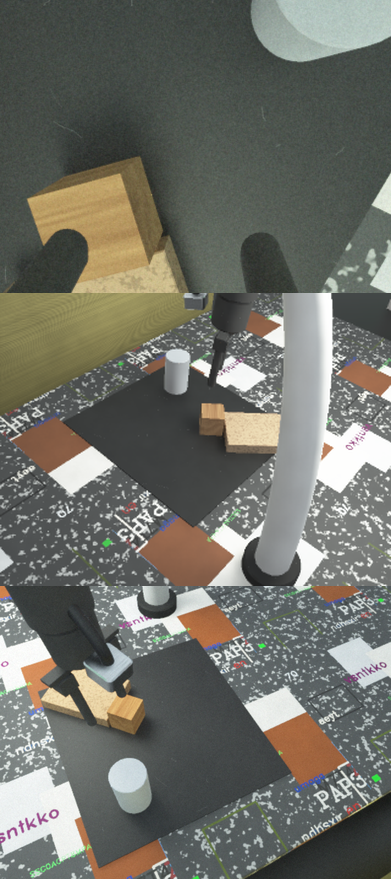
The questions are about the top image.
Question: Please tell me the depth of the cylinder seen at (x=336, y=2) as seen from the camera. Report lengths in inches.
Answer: It's roughly 5.2 inches from the lens.

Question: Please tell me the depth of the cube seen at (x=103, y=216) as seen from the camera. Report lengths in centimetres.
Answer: Maybe 18.9 centimetres.

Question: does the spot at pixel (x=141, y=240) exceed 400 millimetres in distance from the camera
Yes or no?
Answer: no

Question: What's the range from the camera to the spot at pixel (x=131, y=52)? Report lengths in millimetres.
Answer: 221 millimetres from the camera.

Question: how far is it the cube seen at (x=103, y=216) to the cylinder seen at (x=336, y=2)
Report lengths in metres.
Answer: Somewhere around 0.131 metres.

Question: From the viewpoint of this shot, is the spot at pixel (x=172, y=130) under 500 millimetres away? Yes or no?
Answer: yes

